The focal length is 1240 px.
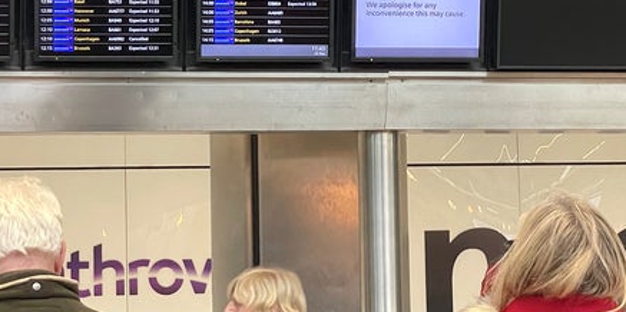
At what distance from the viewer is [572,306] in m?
2.29

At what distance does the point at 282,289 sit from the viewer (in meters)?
4.00

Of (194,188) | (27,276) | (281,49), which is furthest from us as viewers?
(194,188)

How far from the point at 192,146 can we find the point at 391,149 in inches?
127

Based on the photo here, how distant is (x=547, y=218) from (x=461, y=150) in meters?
5.32

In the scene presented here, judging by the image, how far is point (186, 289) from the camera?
7200mm

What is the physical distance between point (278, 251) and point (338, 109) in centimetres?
99

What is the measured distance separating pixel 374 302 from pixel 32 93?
1.34 metres

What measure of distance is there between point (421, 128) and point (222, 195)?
4.41ft

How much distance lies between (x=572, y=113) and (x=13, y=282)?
8.64 ft

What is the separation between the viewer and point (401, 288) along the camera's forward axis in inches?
167

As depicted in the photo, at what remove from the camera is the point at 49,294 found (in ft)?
7.39

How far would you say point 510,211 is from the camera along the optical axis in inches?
301

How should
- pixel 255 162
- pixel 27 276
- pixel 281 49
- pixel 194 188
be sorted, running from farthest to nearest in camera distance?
pixel 194 188 > pixel 255 162 > pixel 281 49 > pixel 27 276

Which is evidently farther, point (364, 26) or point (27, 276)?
point (364, 26)

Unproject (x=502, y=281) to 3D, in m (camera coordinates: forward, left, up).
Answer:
(2.32, -0.35, -0.24)

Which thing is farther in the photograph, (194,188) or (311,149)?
(194,188)

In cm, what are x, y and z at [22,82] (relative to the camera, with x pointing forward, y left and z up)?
(397, 93, 24)

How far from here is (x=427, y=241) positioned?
748cm

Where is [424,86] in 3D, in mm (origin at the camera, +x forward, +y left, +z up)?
(4267, -385, 239)

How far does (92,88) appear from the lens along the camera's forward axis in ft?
13.2

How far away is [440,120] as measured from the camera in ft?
14.0

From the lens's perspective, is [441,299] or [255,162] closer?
[255,162]
